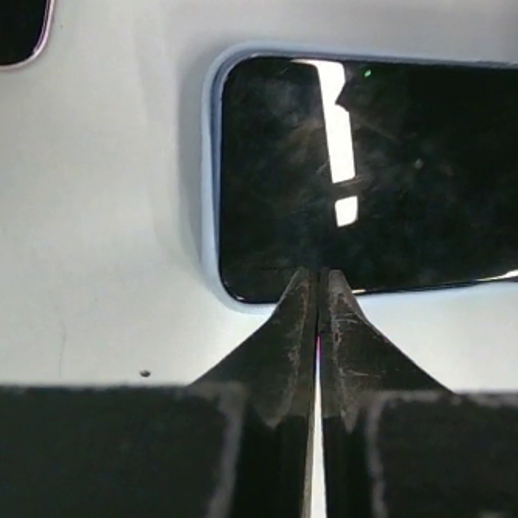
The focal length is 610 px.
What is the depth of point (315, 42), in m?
0.178
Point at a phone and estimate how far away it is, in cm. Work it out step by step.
Pixel: (399, 172)
Opposite edges: (424, 61), (424, 287)
Span in the image = 287 - 61 = 226 px
Physical span ≈ 7.1 cm
Depth = focal length · physical span / span in the image = 610 · 7.1 / 226 = 19.2 cm
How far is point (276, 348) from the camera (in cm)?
9.6
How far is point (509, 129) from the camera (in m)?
0.198
